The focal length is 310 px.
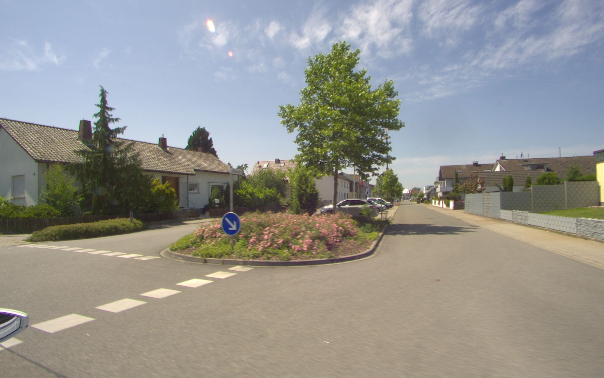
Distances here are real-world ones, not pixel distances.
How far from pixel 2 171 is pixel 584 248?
3147 cm

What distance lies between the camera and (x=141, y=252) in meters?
9.66

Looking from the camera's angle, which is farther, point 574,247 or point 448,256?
point 574,247

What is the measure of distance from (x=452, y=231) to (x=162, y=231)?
15.1 meters

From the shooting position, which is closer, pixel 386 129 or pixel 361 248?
pixel 361 248

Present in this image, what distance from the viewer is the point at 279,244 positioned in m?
8.36

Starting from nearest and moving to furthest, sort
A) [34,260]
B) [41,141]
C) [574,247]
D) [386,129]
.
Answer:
[34,260]
[574,247]
[386,129]
[41,141]

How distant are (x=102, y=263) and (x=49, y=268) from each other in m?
1.05

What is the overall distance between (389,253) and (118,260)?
774cm

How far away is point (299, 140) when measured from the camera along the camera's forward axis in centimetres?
1843

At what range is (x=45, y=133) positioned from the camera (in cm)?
2146

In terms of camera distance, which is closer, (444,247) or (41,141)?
(444,247)

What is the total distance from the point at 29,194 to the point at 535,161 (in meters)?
62.1

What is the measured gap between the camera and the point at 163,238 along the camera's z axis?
13323mm

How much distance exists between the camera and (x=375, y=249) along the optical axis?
9.92m

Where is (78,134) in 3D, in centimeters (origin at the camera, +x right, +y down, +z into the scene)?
(-1730, -444, 2389)

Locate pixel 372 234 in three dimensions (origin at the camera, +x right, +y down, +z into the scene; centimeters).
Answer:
(296, 161, 1308)

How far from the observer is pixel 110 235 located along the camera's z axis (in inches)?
585

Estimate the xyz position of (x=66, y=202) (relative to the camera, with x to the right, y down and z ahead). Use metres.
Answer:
(-13.32, 0.41, 17.43)

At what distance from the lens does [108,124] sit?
19.5 meters

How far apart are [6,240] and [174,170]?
44.9ft

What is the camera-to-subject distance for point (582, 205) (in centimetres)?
2055

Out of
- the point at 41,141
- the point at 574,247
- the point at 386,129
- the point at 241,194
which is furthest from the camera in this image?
the point at 241,194
